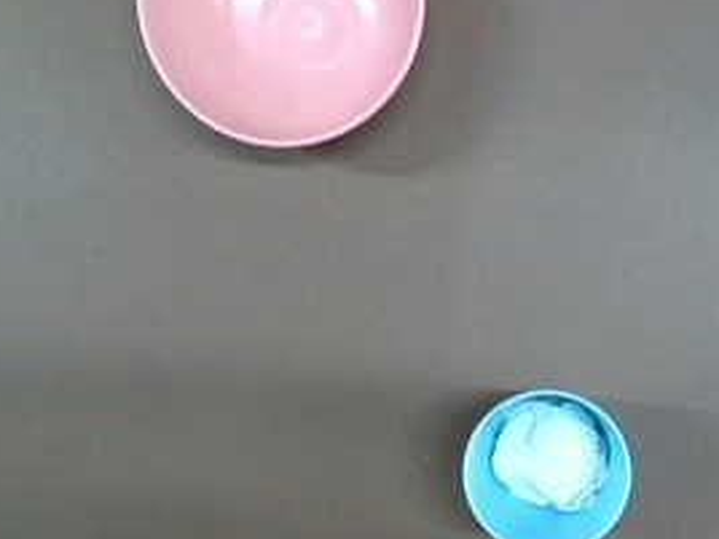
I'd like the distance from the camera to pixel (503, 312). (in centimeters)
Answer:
53.8
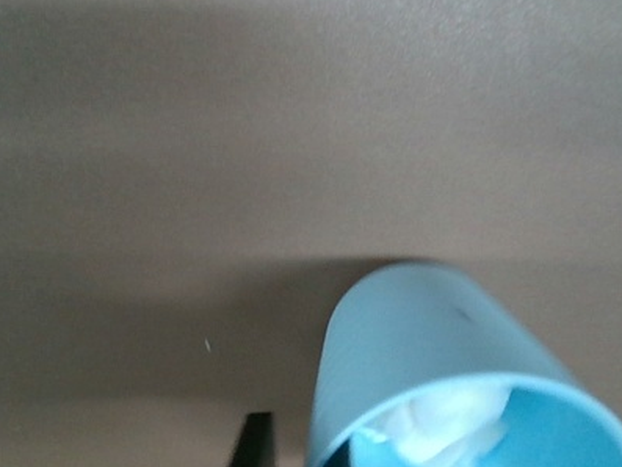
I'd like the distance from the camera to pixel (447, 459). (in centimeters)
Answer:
17.2
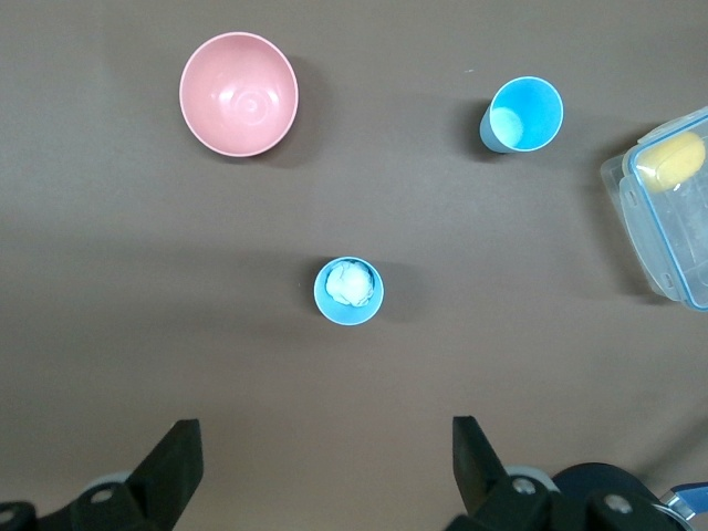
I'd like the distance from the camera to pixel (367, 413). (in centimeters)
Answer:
56.9
